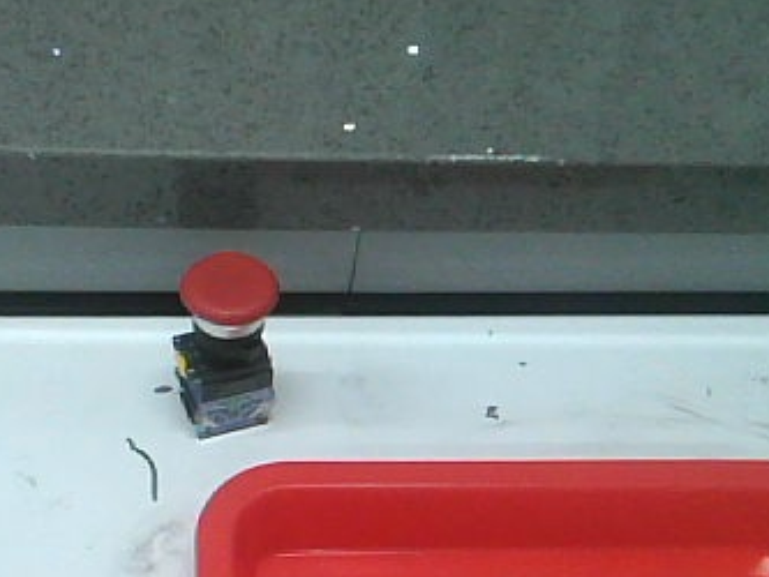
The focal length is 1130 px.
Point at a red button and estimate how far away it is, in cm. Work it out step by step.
Position in the image: (227, 287)
Edges: (181, 289), (278, 289)
Span in pixels = 278 - 181 = 97 px
True span: about 3.8 cm
Distance = focal length * true span / span in pixels = 1130 * 3.8 / 97 = 44.3 cm
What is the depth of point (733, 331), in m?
0.55
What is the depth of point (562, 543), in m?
0.45
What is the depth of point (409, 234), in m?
0.51
